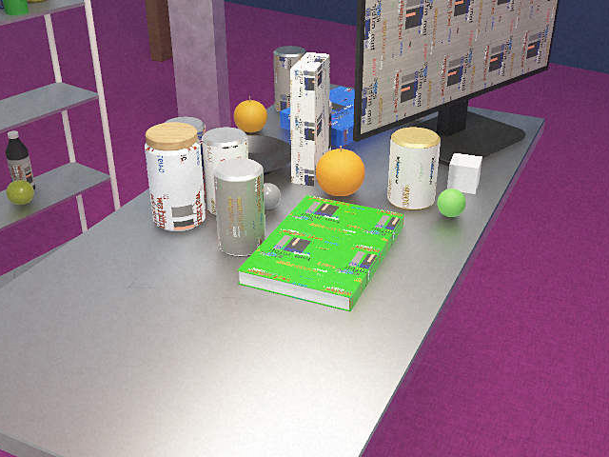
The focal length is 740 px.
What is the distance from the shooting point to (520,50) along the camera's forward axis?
1396 mm

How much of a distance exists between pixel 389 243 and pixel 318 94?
27.5cm

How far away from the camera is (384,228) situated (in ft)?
3.420

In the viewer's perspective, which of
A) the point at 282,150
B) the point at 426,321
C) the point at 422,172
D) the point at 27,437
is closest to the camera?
the point at 27,437

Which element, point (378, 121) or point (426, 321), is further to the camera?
point (378, 121)

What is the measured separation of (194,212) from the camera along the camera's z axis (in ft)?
3.515

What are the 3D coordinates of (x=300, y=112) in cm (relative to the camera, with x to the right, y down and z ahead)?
(-0.7, -17.9, 114.9)

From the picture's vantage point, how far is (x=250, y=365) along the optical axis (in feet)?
2.707

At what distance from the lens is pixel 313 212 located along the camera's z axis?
1.084 metres

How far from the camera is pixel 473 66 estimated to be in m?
1.312

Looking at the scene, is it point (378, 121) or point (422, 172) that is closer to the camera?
point (422, 172)

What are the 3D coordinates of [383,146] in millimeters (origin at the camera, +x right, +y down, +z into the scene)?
(143, -150, 1346)

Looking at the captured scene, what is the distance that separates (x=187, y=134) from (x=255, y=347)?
1.103ft

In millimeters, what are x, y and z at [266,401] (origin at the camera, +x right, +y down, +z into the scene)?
(-39, 181, 775)

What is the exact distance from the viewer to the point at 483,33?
4.255 ft

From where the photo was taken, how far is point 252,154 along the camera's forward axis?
130.4cm

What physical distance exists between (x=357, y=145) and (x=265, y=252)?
43.2 centimetres

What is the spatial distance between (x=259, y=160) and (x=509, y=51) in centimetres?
51.5

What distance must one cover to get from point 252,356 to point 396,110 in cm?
54.7

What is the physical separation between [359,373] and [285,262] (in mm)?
212

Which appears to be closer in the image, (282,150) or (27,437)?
(27,437)

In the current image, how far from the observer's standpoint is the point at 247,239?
3.294 feet

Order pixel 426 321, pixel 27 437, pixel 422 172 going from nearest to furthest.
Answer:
pixel 27 437 < pixel 426 321 < pixel 422 172
